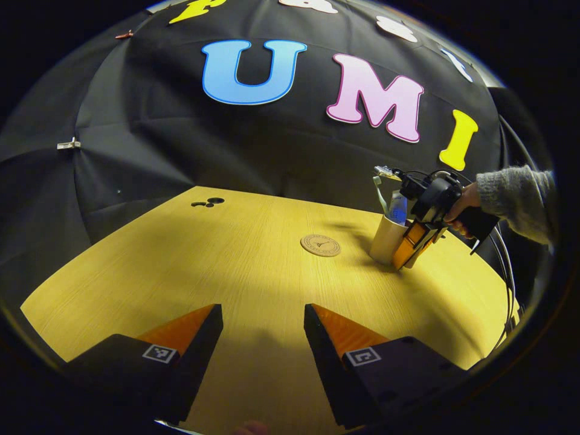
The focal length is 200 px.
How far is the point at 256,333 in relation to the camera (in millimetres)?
178

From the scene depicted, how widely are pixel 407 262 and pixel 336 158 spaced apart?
423mm

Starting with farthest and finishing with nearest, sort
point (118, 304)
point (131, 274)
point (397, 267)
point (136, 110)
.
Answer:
point (136, 110), point (397, 267), point (131, 274), point (118, 304)

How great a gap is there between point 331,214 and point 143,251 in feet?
1.720

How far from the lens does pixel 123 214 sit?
497 mm

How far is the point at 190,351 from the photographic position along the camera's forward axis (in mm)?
68

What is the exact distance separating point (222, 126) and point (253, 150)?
0.456 ft

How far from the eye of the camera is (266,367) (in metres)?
0.136

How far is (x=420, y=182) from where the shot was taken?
28.5 centimetres

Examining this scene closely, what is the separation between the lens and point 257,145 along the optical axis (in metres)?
0.571

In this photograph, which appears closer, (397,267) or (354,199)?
(397,267)

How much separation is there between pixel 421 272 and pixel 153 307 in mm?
500

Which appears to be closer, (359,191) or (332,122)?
(332,122)

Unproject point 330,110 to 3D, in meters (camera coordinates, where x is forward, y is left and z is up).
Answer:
(0.501, -0.135, 0.369)

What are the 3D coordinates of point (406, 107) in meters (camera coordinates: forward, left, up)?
(0.475, -0.424, 0.433)

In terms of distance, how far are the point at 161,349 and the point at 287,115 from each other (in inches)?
24.62

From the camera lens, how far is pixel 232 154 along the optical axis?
59.2 cm

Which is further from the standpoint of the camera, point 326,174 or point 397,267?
point 326,174

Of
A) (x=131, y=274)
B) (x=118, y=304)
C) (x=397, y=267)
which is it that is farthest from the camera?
(x=397, y=267)

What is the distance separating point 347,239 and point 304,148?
0.343 m

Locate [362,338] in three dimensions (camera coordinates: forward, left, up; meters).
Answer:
(0.090, -0.047, -0.082)

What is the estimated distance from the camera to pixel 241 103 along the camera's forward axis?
1.549ft

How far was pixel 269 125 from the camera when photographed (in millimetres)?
528
